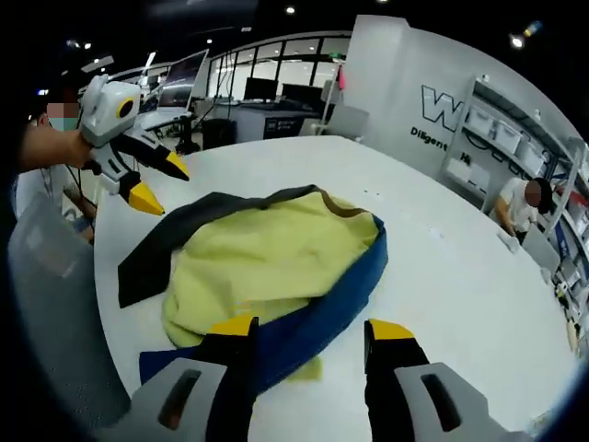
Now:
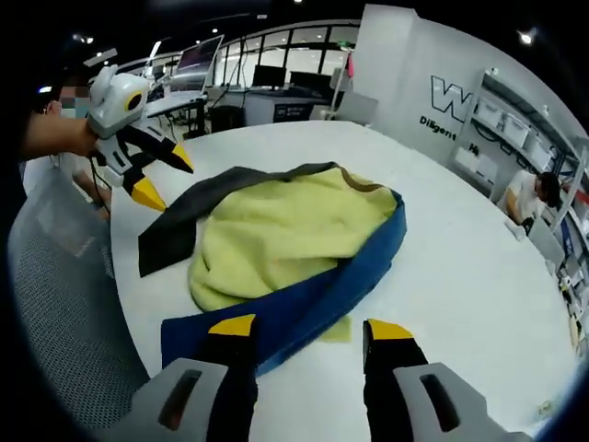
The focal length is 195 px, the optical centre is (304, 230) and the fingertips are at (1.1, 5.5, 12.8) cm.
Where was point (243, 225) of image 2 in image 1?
[215, 259]
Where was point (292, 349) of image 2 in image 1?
[267, 385]
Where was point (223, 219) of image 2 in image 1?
[195, 253]
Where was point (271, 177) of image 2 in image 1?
[247, 204]
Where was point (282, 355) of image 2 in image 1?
[260, 388]
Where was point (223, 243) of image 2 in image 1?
[193, 280]
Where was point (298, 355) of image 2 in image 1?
[271, 391]
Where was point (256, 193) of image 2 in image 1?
[230, 224]
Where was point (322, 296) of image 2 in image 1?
[292, 335]
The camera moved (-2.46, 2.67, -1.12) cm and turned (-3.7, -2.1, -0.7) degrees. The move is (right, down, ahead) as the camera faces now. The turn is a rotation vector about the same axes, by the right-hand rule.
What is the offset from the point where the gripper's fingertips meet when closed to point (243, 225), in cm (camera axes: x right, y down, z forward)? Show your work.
In image 1: (215, 259)
Lens distortion: too large to triangulate
Estimated depth ≈ 20.1 cm
Right of the camera ≈ -6.6 cm
Down from the camera ≈ -0.5 cm
Offset = (right, down, depth) − fingertips = (-6.6, -0.5, 20.1) − (1.1, 5.5, 12.8) = (-7.7, -6.0, 7.3) cm
Would closing now pinch that exact spot? no
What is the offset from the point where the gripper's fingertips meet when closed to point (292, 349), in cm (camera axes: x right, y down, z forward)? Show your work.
In image 1: (267, 385)
Lens distortion: too large to triangulate
Estimated depth ≈ 14.6 cm
Right of the camera ≈ -1.1 cm
Down from the camera ≈ 10.4 cm
Offset = (right, down, depth) − fingertips = (-1.1, 10.4, 14.6) − (1.1, 5.5, 12.8) = (-2.2, 4.9, 1.8) cm
Would closing now pinch that exact spot? no
